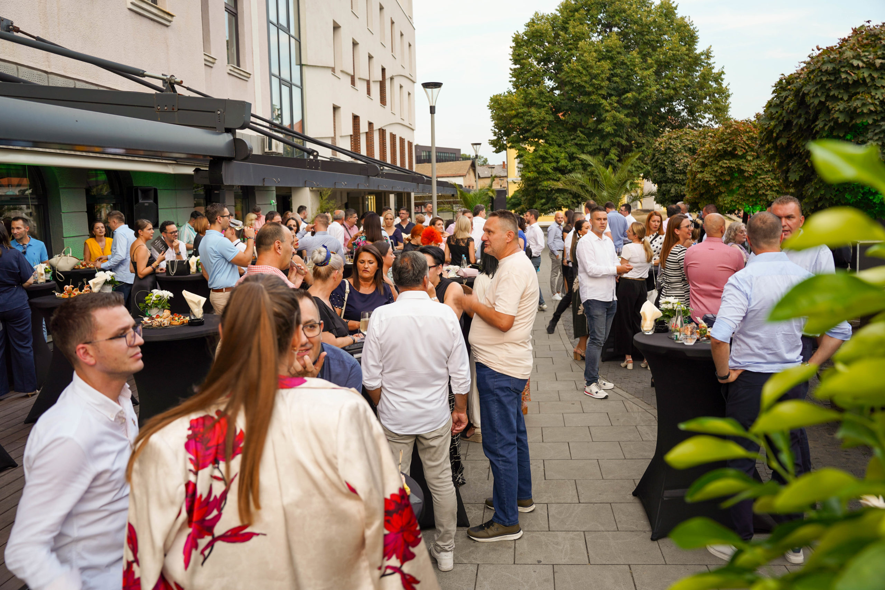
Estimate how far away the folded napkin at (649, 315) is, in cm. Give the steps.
Endpoints: (648, 300), (648, 334)
Physical size ≈ 27.3 cm
Size in pixels = 334 - 300 = 34 px
Focal length ≈ 650 px
Distance = focal length × physical size / size in pixels = 650 × 27.3 / 34 = 521.9 cm
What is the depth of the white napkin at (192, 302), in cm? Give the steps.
Endpoints: (192, 293), (192, 317)
Physical size ≈ 21.9 cm
Size in pixels = 317 - 293 = 24 px
Distance = focal length × physical size / size in pixels = 650 × 21.9 / 24 = 593.1 cm
